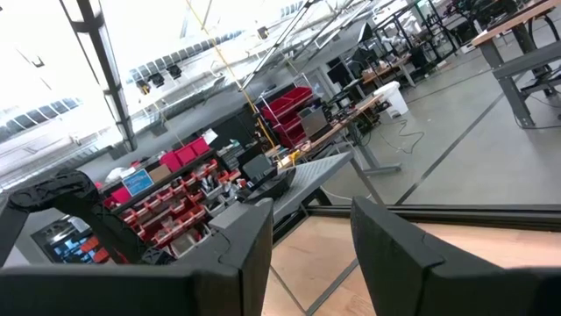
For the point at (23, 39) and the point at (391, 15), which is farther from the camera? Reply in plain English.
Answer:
The farther one is the point at (391, 15).
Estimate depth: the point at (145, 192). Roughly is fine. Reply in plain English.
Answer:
Looks like 7 feet.
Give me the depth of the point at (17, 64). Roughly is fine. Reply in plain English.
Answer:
9 feet.
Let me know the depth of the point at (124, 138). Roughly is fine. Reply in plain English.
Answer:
That's 13 feet.
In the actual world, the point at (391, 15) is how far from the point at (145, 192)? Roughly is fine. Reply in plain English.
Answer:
15 feet
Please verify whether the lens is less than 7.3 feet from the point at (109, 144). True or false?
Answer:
False.
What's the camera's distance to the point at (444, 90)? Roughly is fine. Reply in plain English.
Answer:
Estimated at 15 feet.
